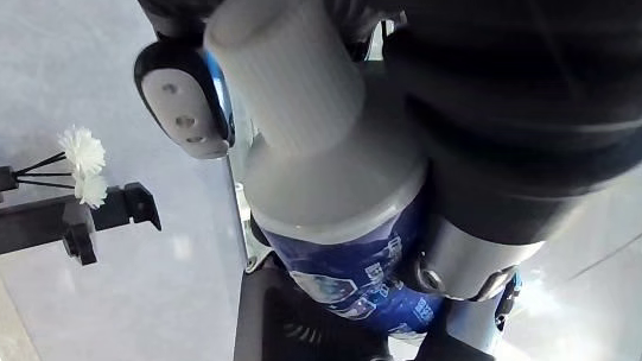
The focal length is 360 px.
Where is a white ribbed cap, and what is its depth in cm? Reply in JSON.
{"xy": [273, 39], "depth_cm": 6.6}
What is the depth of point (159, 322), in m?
0.526
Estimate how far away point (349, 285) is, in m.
0.097
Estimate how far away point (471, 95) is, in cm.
5.5
